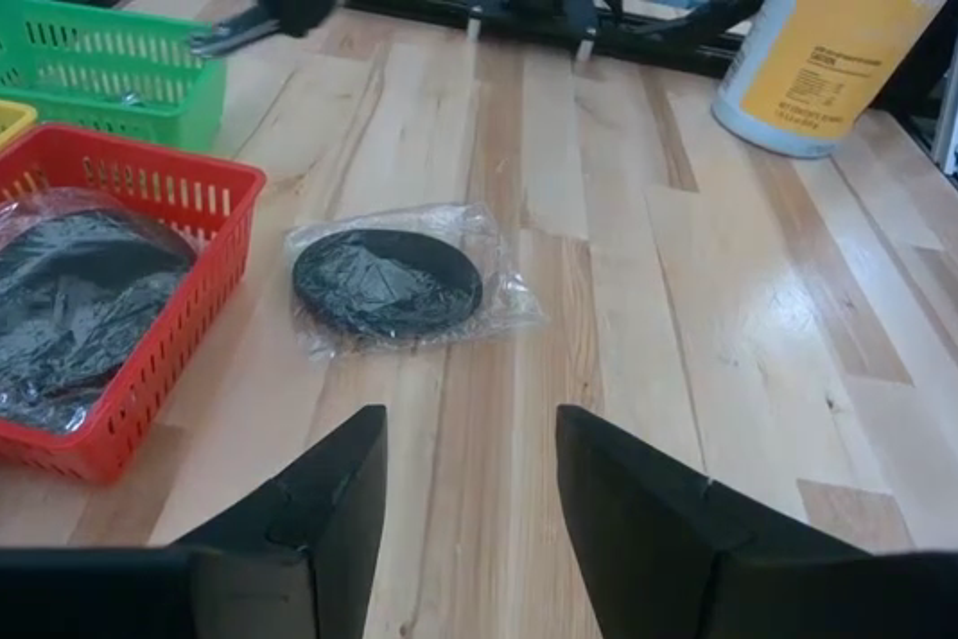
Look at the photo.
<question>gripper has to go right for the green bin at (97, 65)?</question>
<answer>no</answer>
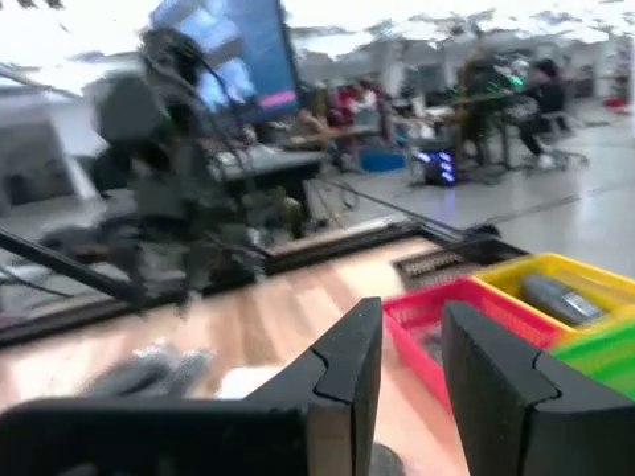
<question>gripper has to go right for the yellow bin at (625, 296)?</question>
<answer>yes</answer>
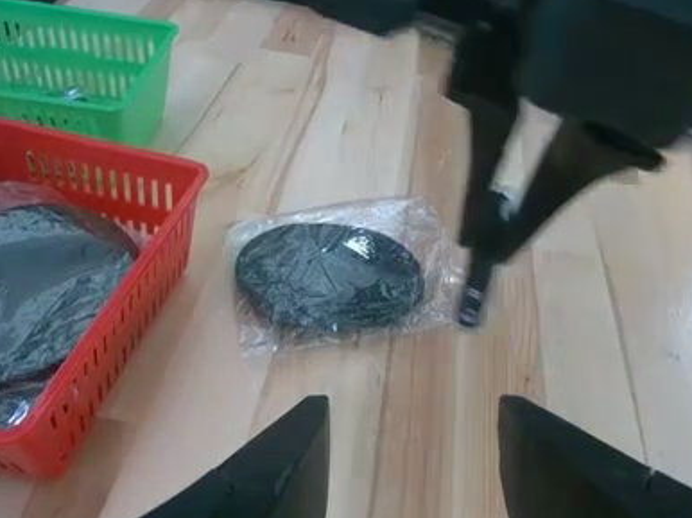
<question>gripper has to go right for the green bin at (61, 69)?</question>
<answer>no</answer>
